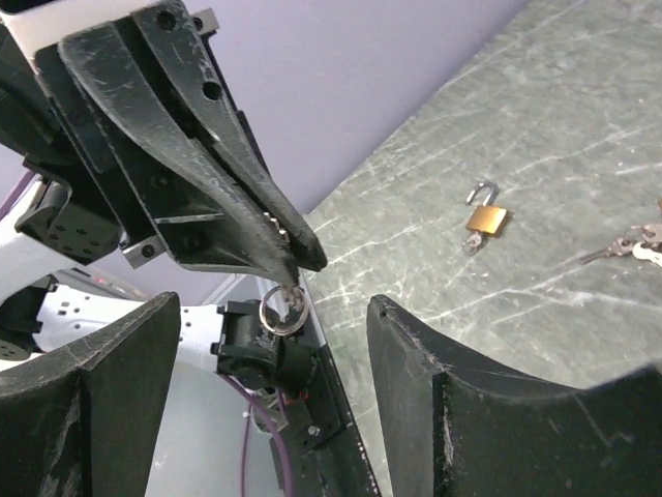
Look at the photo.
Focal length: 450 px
1. Relative to my gripper, is the key at <643, 253> on the left or the right?
Right.
2. How far forward is the key at <643, 253>, measured from the fingertips along where the gripper points?
Approx. 15.8cm.
3. How far forward, along the gripper's axis, is the brass padlock at <485, 222> from the tips of the jaws?
Approx. 26.0cm.
4. The brass padlock at <485, 222> sits on which side of the fingers, left or right?
Right.
